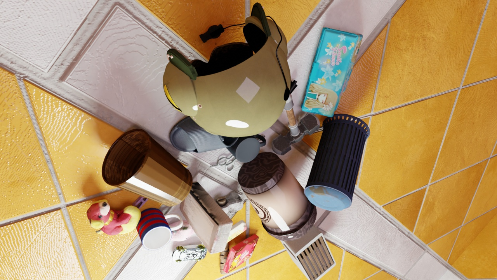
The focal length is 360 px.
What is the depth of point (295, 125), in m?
0.854
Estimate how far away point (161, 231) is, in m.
0.872
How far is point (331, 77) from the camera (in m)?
0.935
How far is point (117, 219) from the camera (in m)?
0.810
